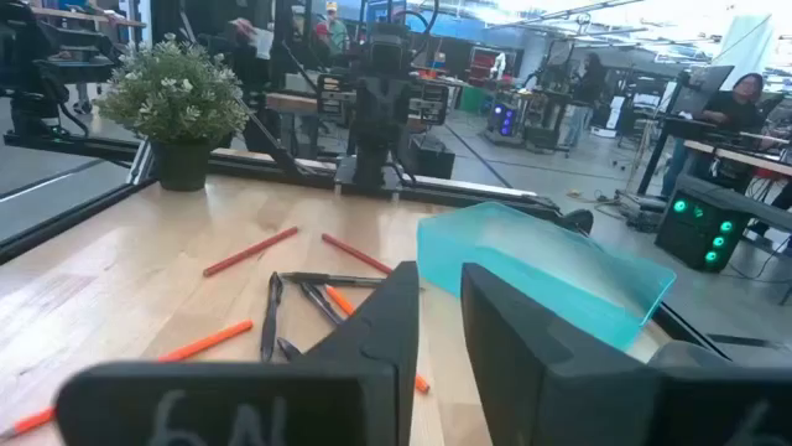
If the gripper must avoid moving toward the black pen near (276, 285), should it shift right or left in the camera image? right
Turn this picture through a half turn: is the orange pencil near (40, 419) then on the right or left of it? right
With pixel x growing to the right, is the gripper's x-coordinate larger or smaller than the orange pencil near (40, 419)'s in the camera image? larger
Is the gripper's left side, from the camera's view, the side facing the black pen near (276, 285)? yes
